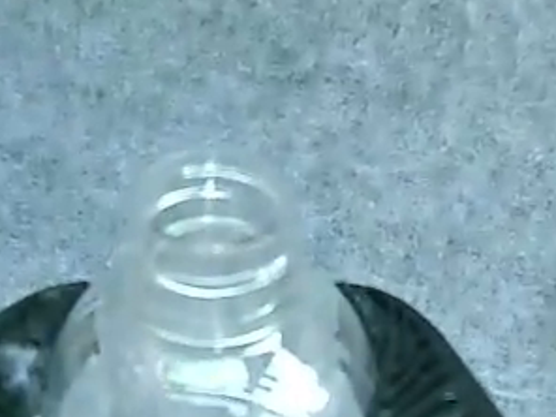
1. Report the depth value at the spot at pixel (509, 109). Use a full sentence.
The scene depth at the spot at pixel (509, 109) is 0.234 m.
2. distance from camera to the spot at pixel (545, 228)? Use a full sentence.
Along the camera's viewing axis, the spot at pixel (545, 228) is 0.244 m out.
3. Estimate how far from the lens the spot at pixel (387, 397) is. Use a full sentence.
From the lens, the spot at pixel (387, 397) is about 0.101 m away.
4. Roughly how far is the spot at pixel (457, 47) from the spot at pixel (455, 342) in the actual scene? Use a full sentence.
The distance of the spot at pixel (457, 47) from the spot at pixel (455, 342) is about 0.085 m.
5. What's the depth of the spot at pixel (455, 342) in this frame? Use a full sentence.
The spot at pixel (455, 342) is at a depth of 0.250 m.
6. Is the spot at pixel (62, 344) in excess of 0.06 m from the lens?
yes
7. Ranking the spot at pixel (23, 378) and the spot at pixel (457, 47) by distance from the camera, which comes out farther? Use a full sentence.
Out of the spot at pixel (23, 378) and the spot at pixel (457, 47), the one further from the camera is the spot at pixel (457, 47).
